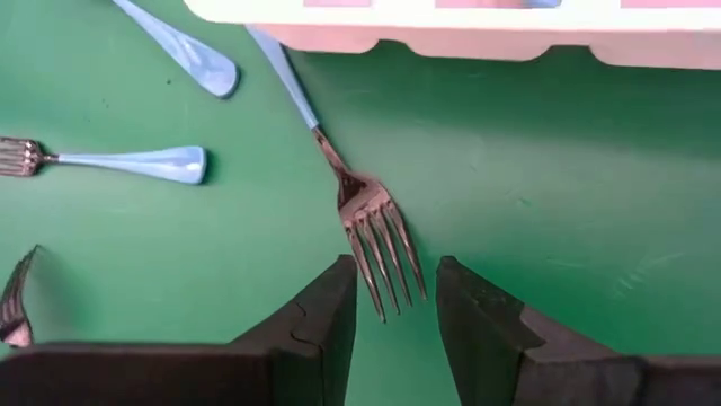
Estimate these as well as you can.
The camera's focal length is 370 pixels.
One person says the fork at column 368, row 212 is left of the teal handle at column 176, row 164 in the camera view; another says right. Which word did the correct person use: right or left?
Right.
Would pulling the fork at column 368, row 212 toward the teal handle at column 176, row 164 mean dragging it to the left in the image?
Yes.
